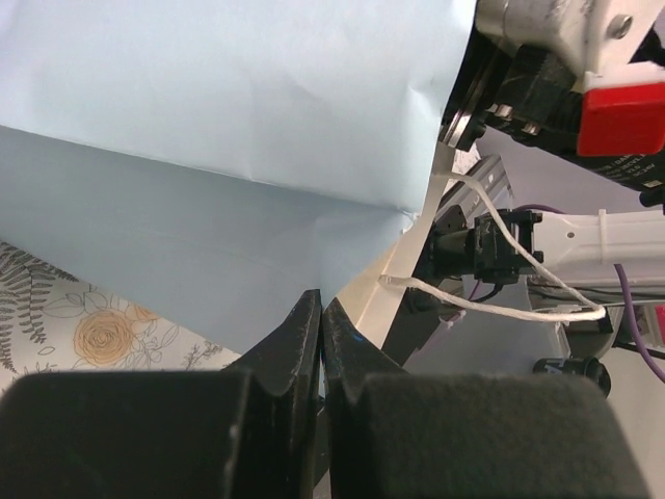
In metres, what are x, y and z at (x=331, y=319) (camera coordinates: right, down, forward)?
(0.002, 0.018, 0.112)

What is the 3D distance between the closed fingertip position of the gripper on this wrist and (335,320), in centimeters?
3.9

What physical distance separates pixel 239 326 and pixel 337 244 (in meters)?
0.067

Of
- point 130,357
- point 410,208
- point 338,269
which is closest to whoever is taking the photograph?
point 410,208

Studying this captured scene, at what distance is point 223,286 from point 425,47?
0.120 metres

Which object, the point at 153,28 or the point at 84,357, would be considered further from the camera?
the point at 84,357

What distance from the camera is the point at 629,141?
0.103 meters

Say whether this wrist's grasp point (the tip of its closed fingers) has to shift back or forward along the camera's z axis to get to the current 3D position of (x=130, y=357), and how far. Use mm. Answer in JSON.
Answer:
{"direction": "forward", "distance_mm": 156}

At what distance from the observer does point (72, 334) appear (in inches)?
11.06

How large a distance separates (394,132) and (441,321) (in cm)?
50.4

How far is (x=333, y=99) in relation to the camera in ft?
0.409

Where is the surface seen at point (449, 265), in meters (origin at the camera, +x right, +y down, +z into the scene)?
(0.169, 0.017, 0.550)

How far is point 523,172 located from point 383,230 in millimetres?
726

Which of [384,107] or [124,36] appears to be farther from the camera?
[124,36]

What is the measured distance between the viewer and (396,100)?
122 millimetres

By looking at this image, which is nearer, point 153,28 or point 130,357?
point 153,28

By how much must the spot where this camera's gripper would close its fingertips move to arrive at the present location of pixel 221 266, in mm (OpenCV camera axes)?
(-42, -12, 24)

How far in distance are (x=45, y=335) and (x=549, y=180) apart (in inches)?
30.04

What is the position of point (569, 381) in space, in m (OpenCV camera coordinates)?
(0.021, 0.011, 0.034)

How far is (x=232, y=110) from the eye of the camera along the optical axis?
134 mm

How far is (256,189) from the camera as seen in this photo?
0.146 metres

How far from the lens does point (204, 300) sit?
186 millimetres

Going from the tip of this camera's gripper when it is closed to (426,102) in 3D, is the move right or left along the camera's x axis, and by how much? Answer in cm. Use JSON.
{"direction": "right", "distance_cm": 3.2}

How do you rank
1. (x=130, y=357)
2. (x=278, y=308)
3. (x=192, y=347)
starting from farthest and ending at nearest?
1. (x=192, y=347)
2. (x=130, y=357)
3. (x=278, y=308)

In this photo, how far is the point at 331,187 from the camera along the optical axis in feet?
0.416

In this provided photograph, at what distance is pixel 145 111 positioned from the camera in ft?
0.474
